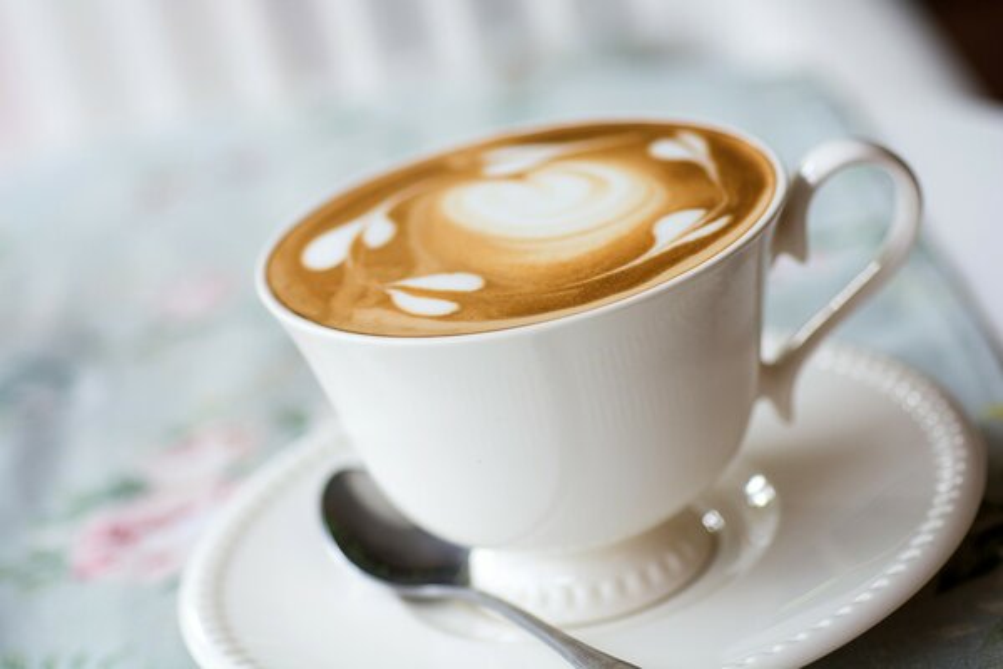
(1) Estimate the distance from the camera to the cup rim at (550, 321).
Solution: About 0.326 metres from the camera.
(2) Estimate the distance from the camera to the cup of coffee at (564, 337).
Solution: About 0.327 metres from the camera.
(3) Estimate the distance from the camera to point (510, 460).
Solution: About 0.345 metres from the camera.
